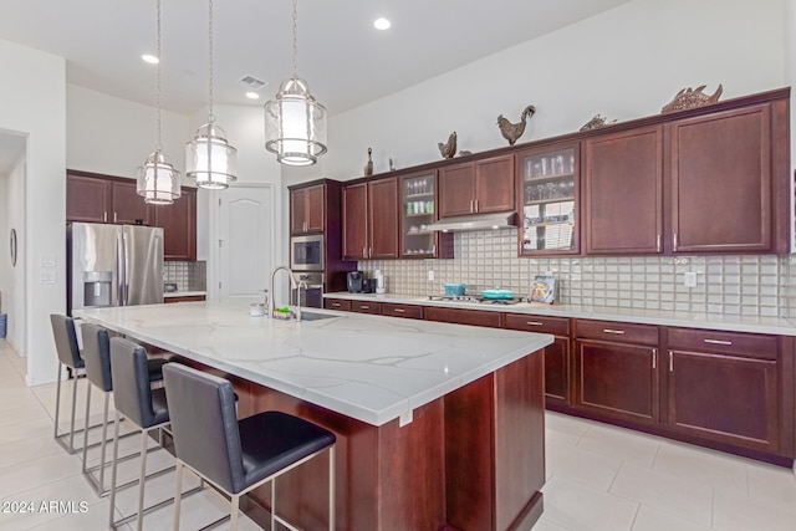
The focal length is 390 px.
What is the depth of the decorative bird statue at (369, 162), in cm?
518.8
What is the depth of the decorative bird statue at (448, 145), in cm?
428.5
